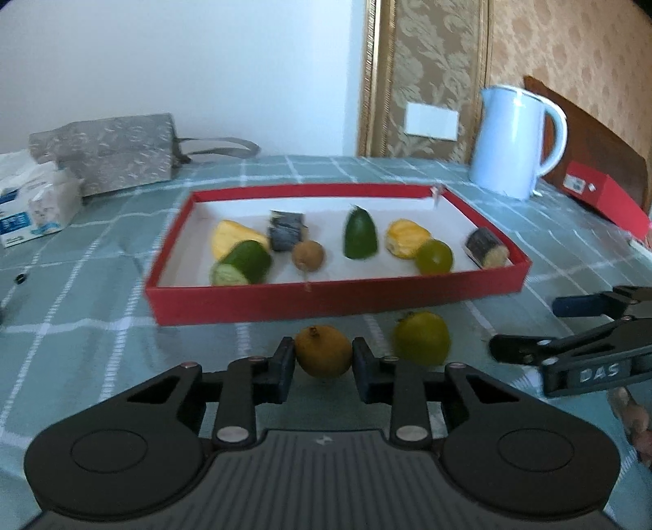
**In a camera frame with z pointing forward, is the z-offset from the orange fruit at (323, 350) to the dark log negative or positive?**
positive

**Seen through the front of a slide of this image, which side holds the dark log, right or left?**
right

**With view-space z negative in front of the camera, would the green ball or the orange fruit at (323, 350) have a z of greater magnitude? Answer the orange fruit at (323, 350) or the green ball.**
the green ball

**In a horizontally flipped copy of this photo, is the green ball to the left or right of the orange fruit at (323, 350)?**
left

